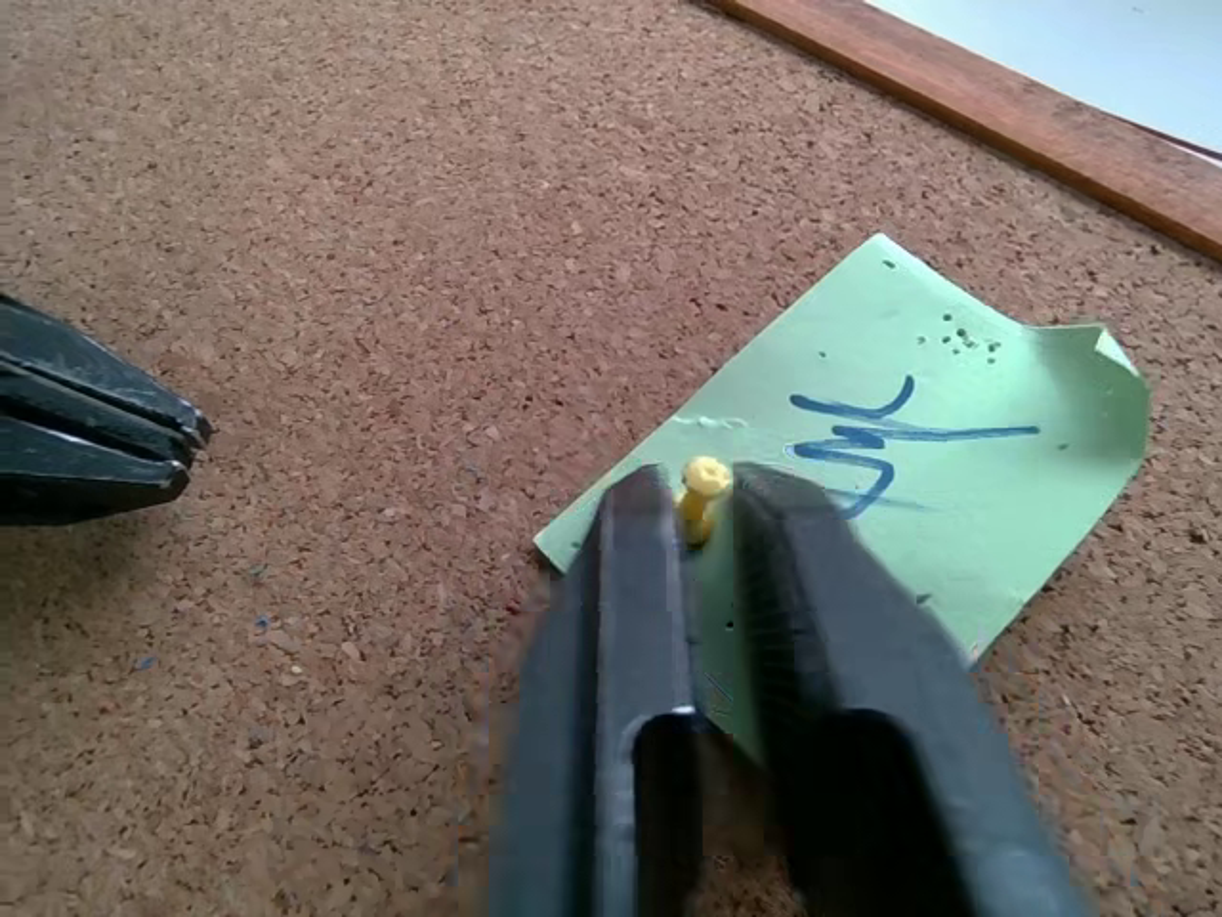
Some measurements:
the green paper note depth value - 10.7 centimeters
